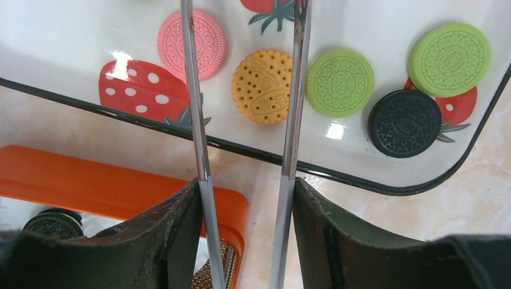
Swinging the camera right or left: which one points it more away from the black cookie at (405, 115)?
left
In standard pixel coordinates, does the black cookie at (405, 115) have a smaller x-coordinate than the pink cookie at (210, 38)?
no
